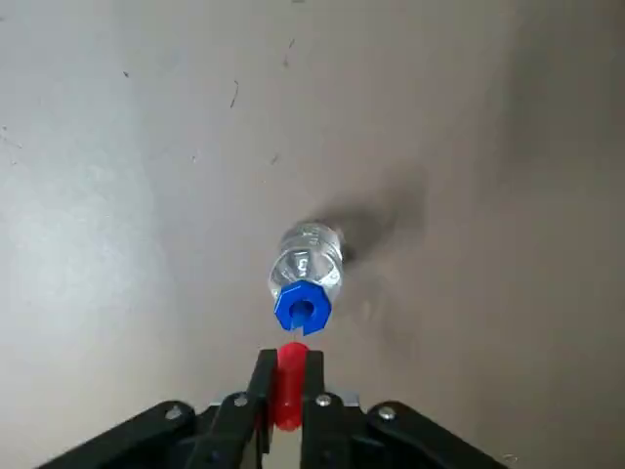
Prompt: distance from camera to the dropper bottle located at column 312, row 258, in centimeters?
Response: 27.4

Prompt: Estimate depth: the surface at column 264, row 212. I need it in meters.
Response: 0.328

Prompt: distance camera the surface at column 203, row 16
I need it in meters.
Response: 0.278

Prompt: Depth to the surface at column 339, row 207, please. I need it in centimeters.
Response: 32.5

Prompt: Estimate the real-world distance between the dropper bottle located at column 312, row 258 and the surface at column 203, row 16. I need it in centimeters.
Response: 19.7

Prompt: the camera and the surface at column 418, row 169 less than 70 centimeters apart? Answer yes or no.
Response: yes

